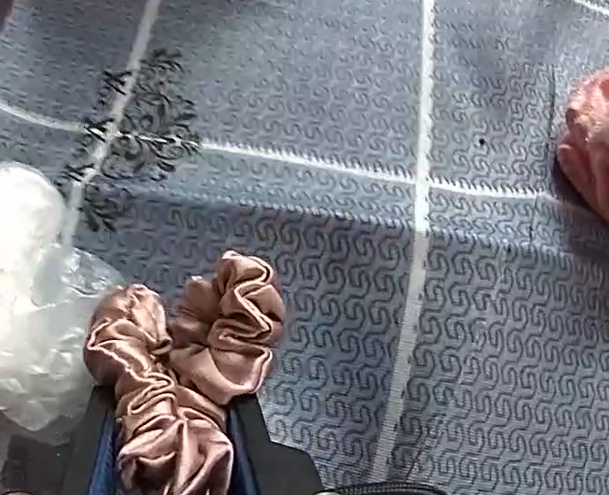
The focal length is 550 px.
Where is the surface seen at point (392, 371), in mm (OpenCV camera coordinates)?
(24, 32, 141)

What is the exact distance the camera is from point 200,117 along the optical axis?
6.90 inches

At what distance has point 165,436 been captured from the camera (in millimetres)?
94

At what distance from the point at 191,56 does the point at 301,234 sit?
0.081 meters

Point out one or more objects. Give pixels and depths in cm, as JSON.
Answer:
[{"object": "grey checked bedspread", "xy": [492, 348], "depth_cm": 14.3}]

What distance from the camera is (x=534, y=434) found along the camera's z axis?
0.440ft

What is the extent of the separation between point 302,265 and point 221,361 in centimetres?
4.9

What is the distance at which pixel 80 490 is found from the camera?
7.5cm

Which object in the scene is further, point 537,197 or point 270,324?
point 537,197

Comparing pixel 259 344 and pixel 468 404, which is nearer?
pixel 259 344

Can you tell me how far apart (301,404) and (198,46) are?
129 mm

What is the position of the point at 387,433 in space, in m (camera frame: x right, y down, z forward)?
(0.023, 0.047, 0.135)

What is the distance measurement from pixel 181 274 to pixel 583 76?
16.6 cm

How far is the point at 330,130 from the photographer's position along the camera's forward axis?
0.568 ft

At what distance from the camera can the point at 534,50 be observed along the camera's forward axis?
0.616 feet

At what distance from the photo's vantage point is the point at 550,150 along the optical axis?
0.169m

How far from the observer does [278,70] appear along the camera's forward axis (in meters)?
0.183

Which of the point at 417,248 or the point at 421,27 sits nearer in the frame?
the point at 417,248
